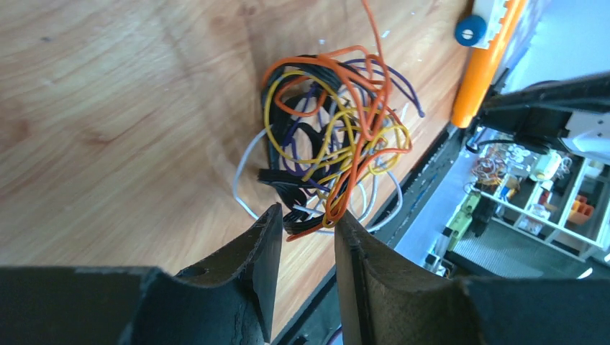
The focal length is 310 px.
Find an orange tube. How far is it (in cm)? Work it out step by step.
Location: (485, 57)
Endpoints: (472, 54), (498, 66)
Size in pixels = √((498 − 472)² + (66 − 54)²) = 29 px
Real size ≈ 3.5 cm
Distance from the camera = focal length × real size / size in pixels = 310 × 3.5 / 29 = 37.4 cm
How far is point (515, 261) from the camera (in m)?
4.082
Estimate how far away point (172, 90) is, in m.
0.114
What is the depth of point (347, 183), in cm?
14.3
